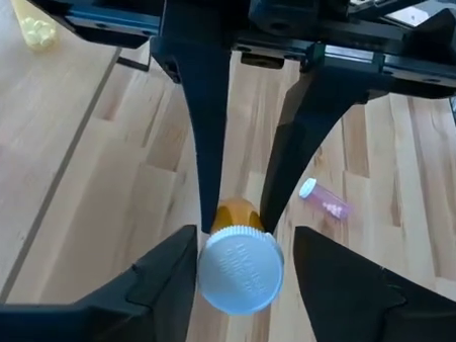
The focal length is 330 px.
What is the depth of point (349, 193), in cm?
44.2
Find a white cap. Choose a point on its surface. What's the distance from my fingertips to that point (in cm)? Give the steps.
Where the fingertips would meet: pixel (251, 242), depth ≈ 11.0 cm
White cap: pixel (241, 268), depth ≈ 9.5 cm
Ahead = object depth - fingertip depth = 9.5 - 11.0 = -1.5 cm
Right of the fingertips ≈ -0.4 cm
Down from the fingertips ≈ 0.5 cm
Distance = √(ahead² + right² + down²) = √((-1.5)² + (-0.4)² + 0.5²) = 1.6 cm
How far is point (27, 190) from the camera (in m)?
0.19
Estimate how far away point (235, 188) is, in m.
0.40
